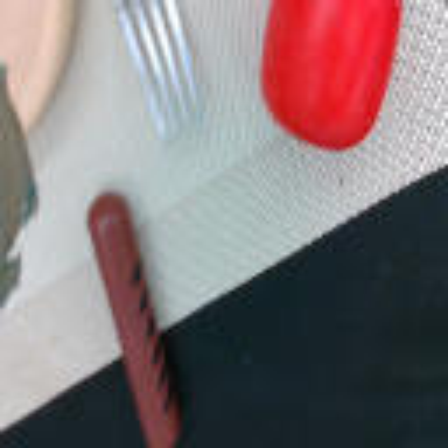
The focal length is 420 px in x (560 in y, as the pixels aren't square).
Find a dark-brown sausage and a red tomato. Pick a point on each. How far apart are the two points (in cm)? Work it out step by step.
Dark-brown sausage: pixel (110, 218), depth ~ 20.3 cm
Red tomato: pixel (327, 64), depth ~ 15.5 cm
Difference across the image ~ 10.0 cm
Depth difference = 20.3 - 15.5 = 4.8 cm
Distance = sqrt(difference across the image**2 + depth difference**2) = sqrt(10.0**2 + 4.8**2) = 11.1 cm
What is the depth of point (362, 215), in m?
0.21
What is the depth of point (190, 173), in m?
0.21
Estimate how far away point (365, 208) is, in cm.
20.8
